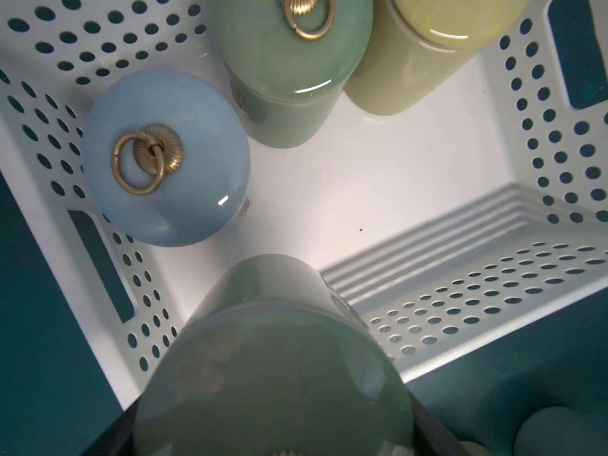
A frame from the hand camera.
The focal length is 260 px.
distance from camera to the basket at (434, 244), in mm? 234 mm
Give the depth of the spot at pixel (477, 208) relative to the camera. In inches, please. 9.4 in
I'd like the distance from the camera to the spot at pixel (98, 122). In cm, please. 11.1 cm
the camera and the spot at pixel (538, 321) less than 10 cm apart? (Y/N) N
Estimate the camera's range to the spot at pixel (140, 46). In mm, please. 164 mm
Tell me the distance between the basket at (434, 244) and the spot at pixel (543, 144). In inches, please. 4.0 in
